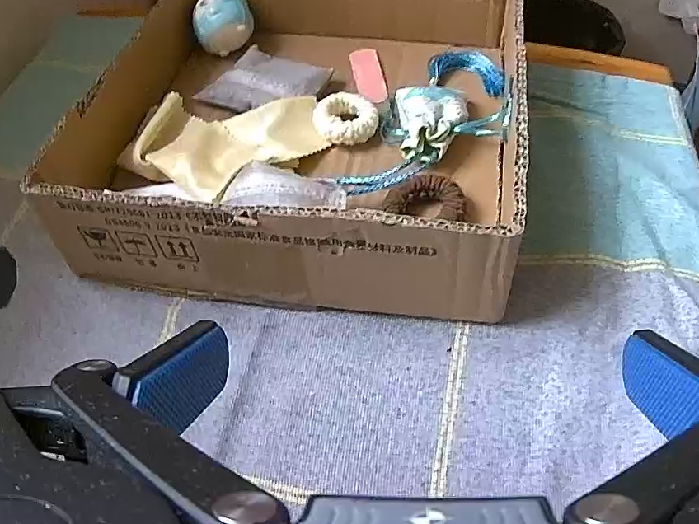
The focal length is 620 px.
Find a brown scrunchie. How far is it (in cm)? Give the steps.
Pixel: (441, 190)
Endpoints: (388, 190), (466, 200)
Apparent size = √((466 - 388)² + (200 - 190)²) = 79 px
Actual size ≈ 4.4 cm
Depth = focal length × actual size / apparent size = 620 × 4.4 / 79 = 34.5 cm
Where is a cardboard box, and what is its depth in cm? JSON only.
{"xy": [358, 257], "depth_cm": 27.9}
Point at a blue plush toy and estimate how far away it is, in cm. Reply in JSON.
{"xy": [222, 16], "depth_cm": 42.1}
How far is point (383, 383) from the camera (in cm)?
29.5
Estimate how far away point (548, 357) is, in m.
0.306
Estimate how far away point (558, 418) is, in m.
0.284
